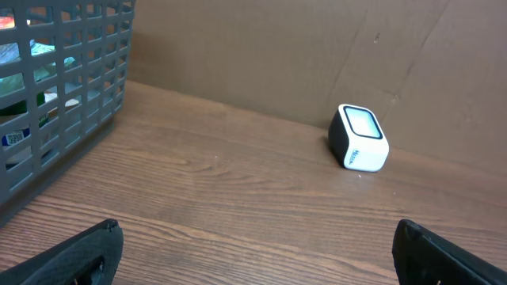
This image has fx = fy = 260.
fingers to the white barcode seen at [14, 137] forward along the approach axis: 12 centimeters.
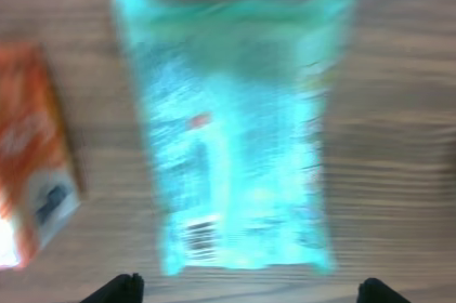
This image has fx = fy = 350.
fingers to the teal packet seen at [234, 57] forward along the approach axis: 5 centimeters.
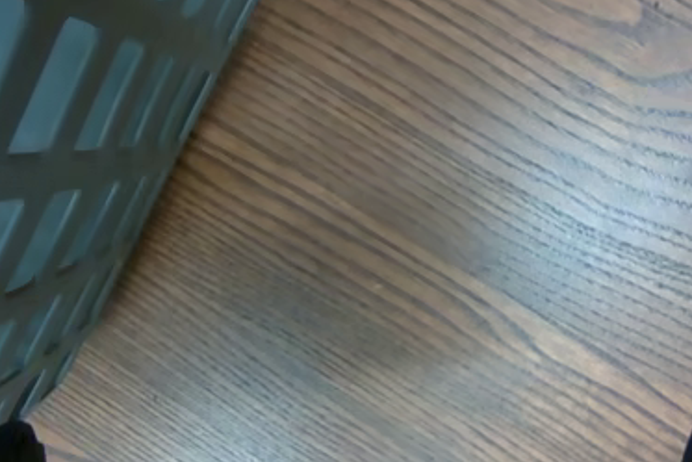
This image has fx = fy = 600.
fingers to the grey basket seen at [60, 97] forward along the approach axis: 5 centimeters.
